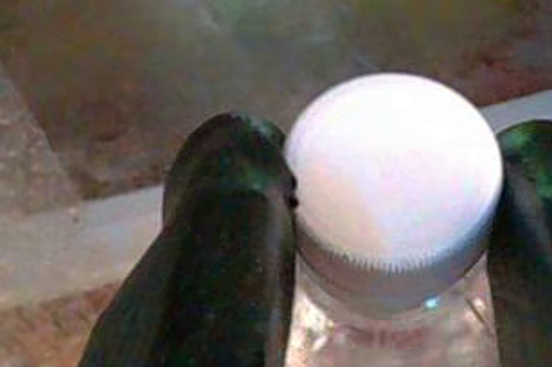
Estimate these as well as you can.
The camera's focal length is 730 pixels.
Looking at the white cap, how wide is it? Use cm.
Just about 2.4 cm.
